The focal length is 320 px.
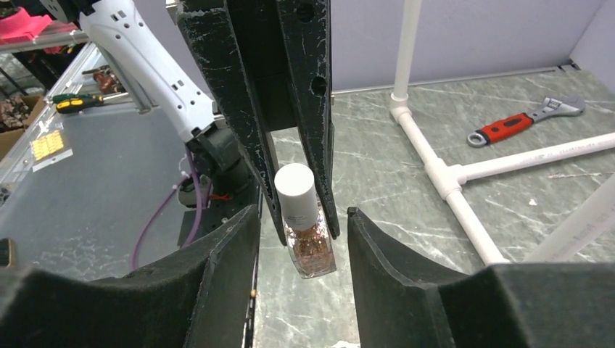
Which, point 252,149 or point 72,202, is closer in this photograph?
point 252,149

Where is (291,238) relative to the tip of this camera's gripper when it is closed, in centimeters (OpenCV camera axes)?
(-0.5, 1.3, 0.1)

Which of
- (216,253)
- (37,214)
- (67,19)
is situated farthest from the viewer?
(37,214)

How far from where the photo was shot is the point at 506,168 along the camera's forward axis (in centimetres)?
51.3

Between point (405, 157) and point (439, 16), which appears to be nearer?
point (405, 157)

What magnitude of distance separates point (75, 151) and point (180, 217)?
0.352 m

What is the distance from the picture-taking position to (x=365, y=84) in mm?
762

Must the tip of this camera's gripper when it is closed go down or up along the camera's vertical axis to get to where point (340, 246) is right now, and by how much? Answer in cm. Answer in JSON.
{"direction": "down", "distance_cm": 9.4}

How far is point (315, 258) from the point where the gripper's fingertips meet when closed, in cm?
2.4

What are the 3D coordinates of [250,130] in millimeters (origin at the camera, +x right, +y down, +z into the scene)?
(-31, -21, 154)

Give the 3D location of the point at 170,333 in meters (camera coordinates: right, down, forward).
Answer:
(-0.028, 0.032, 0.062)

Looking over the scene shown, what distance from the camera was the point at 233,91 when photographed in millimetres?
145

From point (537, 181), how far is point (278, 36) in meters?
0.536

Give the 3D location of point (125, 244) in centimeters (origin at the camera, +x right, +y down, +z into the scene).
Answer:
(-30.8, 11.8, 51.3)

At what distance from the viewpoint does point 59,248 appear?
524 mm

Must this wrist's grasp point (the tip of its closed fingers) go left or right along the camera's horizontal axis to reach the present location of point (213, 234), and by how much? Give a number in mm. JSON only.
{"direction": "left", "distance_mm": 29}

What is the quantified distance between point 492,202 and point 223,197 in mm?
439

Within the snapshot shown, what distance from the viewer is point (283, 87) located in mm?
162

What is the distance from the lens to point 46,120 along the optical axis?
76.6 cm

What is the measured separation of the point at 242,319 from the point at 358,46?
26.42 inches

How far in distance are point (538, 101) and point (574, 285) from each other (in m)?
0.757

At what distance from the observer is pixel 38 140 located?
2.353 ft

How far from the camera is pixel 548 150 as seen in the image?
0.518 meters

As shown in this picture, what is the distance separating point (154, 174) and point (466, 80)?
0.691m

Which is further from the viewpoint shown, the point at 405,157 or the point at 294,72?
the point at 405,157

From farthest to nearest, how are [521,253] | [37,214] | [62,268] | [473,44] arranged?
1. [473,44]
2. [37,214]
3. [62,268]
4. [521,253]

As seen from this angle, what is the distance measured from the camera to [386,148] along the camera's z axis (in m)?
0.593
